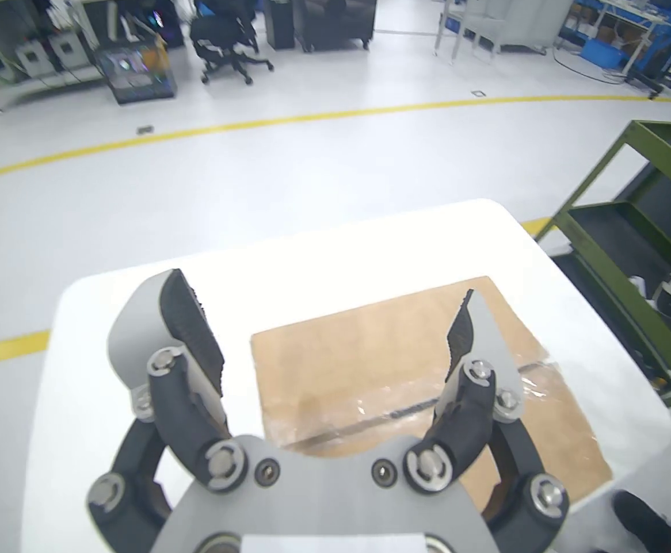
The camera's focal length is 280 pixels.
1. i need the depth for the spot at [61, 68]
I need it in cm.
around 198.1 centimeters
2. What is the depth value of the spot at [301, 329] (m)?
around 0.306 meters
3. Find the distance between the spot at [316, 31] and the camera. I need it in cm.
around 272.7 centimeters
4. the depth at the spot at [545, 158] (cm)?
around 193.4 centimeters
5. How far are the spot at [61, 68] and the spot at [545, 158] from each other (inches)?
around 152.4 inches
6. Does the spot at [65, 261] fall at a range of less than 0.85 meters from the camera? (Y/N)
N
